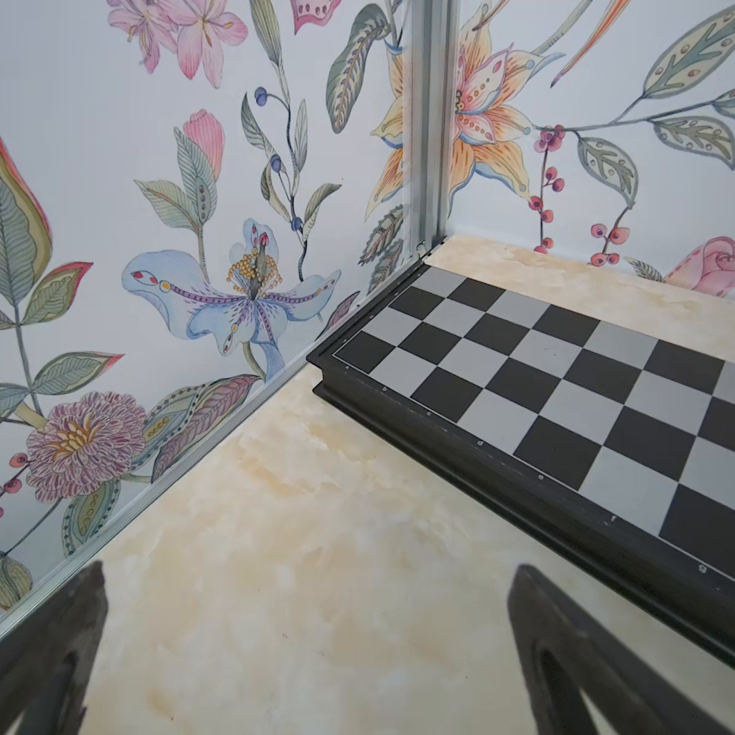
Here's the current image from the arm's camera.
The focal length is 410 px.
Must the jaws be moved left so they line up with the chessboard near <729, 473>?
No.
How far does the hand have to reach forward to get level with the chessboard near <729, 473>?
Approx. 10.4 cm.
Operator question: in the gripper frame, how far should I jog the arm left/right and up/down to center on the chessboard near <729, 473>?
Right: 21.9 cm; down: 5.9 cm.
